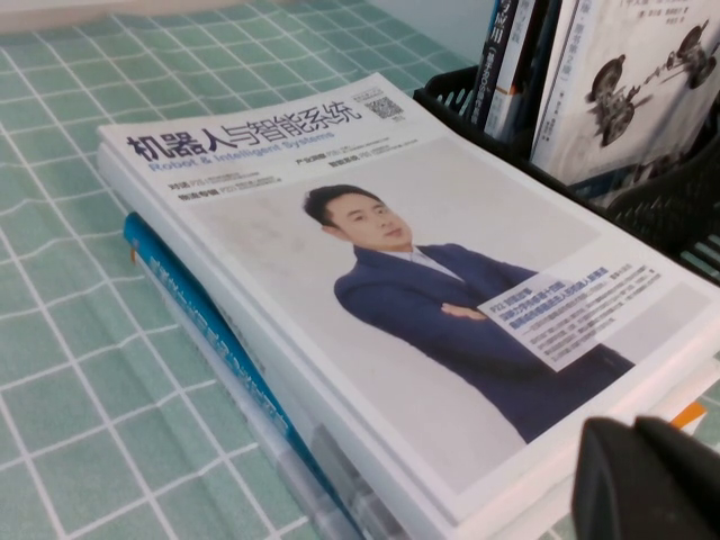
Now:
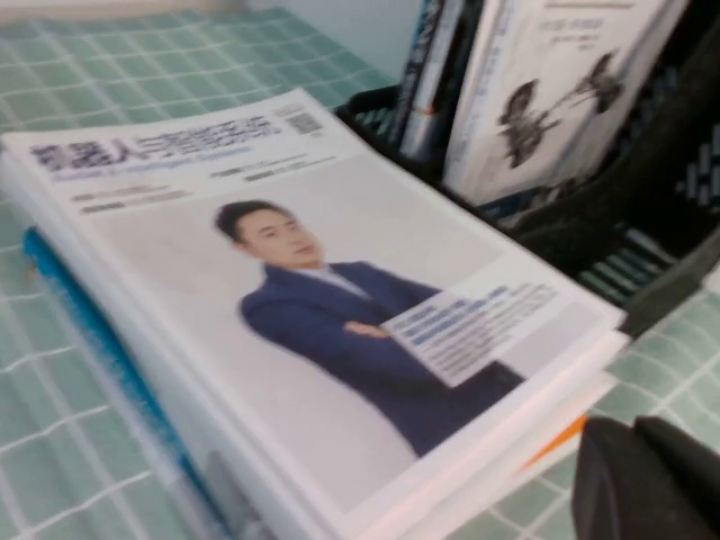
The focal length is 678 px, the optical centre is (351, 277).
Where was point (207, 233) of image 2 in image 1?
[298, 217]
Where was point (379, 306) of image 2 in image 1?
[474, 288]
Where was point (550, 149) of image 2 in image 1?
[642, 126]
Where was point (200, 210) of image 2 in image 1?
[290, 195]
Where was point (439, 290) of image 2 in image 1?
[535, 273]
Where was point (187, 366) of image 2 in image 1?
[289, 347]
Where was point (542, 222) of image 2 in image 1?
[636, 201]
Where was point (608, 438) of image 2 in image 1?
on the gripper
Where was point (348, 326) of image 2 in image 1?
[444, 308]
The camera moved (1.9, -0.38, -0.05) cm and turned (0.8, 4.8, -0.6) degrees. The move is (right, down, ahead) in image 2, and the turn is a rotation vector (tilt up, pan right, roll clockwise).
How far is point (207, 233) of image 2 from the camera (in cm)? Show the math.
In image 1: (298, 217)
Lens distortion: small
With the camera's turn undone = (298, 217) rotated by (-0.8, -4.8, 0.6) degrees = (241, 225)
Parallax in x = 241 - 207 = 34 px
Pixels from centre = 241 - 351 = -110 px
Depth = (focal length * move right - pixels from centre * move ahead) / parallax = (678 * 1.9 - (-110) * (-0.05)) / 34 = (1288.2 - 5.5) / 34 = 1282.7 / 34 = 37.7 cm
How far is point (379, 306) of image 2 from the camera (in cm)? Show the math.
In image 1: (474, 288)
Lens distortion: small
With the camera's turn undone = (474, 288) rotated by (-0.8, -4.8, 0.6) degrees = (416, 298)
Parallax in x = 416 - 379 = 37 px
Pixels from centre = 416 - 351 = 65 px
Depth = (focal length * move right - pixels from centre * move ahead) / parallax = (678 * 1.9 - 65 * (-0.05)) / 37 = (1288.2 - (-3.25)) / 37 = 1291.45 / 37 = 34.9 cm
